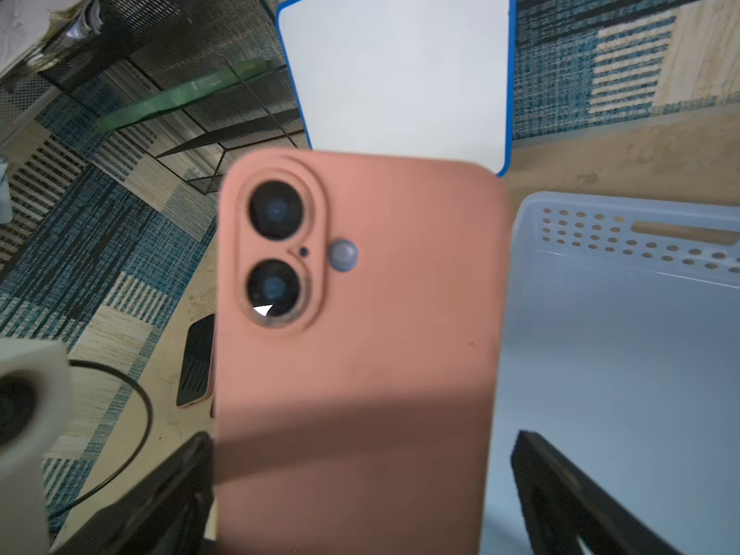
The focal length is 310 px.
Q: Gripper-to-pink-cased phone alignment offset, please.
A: 0.008 m right, 0.049 m up.
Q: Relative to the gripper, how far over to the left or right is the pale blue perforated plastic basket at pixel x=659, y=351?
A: 0.269 m right.
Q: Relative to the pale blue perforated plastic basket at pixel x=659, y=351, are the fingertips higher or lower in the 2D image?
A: Lower.
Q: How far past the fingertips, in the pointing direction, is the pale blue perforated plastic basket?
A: 0.167 m.
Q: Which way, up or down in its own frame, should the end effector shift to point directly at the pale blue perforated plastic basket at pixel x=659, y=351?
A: Down.
